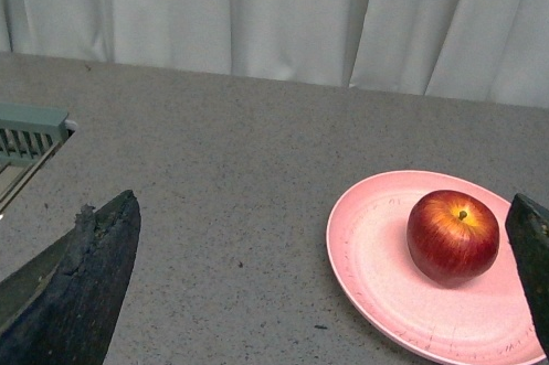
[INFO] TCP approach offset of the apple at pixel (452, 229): 20.5 centimeters
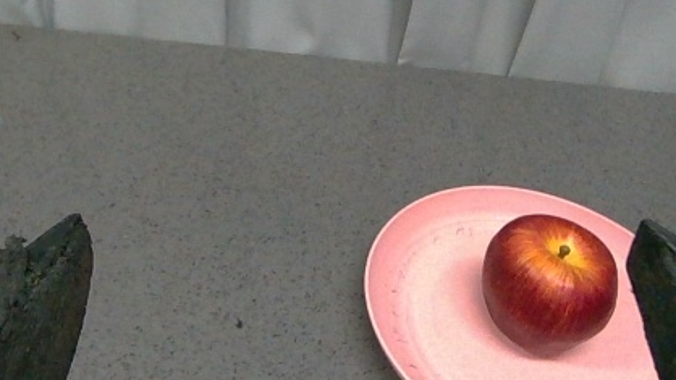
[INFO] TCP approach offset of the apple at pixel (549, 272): 20.6 centimeters
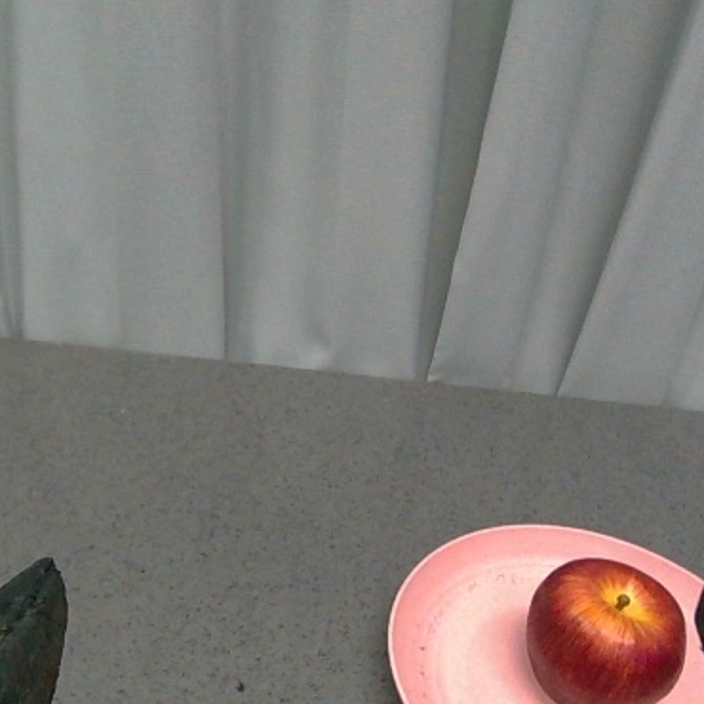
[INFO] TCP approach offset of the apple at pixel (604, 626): 20.6 centimeters
